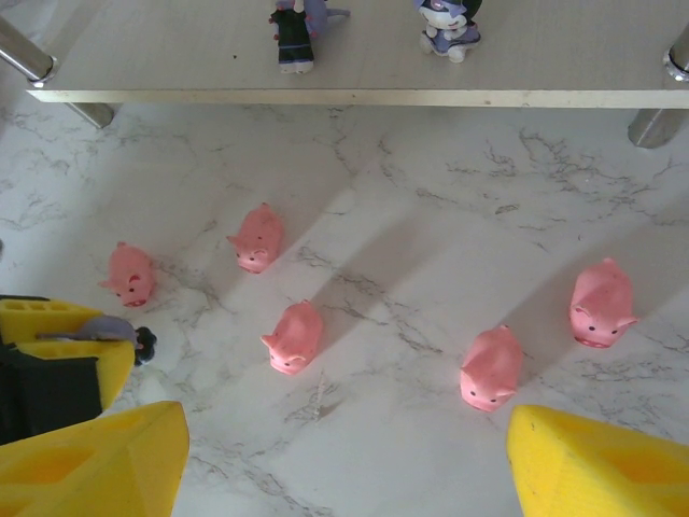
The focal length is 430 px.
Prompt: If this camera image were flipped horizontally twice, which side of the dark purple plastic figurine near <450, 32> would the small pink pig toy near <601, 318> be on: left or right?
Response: right

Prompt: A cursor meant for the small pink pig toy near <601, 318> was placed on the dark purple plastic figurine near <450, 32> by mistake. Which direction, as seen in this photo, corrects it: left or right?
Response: right

